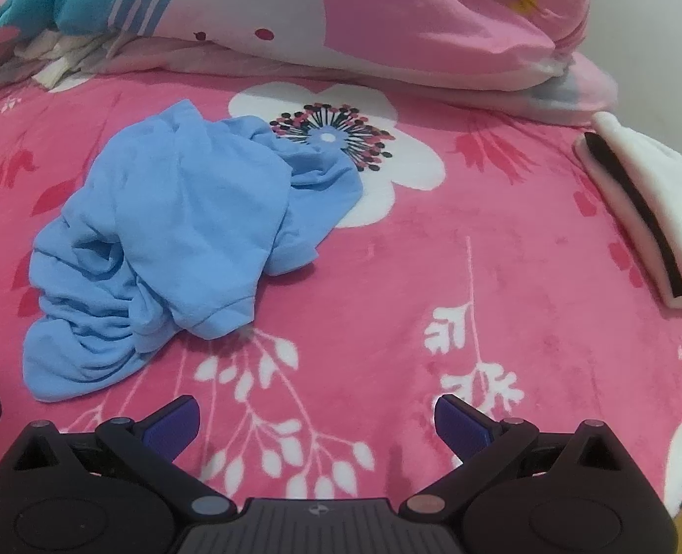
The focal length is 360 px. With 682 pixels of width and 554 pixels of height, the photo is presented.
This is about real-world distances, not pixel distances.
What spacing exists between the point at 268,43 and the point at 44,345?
0.360 m

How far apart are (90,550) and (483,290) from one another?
0.915 ft

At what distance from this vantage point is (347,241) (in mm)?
276

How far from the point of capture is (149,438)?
0.274ft

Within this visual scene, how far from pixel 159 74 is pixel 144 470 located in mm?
507

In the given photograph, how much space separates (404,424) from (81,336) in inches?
7.99

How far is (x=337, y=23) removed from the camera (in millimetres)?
305

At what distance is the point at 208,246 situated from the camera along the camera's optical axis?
211 mm

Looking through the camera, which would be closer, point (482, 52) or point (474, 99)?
point (482, 52)

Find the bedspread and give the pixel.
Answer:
[470, 294]

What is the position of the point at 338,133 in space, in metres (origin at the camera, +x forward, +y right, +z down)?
(0.356, -0.001, -0.146)

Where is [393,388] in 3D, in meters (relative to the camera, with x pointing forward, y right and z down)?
(0.216, 0.033, 0.067)

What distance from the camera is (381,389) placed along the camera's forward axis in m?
0.215

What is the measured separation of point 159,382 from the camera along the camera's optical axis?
0.640ft

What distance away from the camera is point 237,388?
202 mm

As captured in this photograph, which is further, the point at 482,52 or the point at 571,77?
the point at 571,77

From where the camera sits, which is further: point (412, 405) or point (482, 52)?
point (482, 52)

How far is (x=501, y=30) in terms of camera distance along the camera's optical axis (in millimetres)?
308
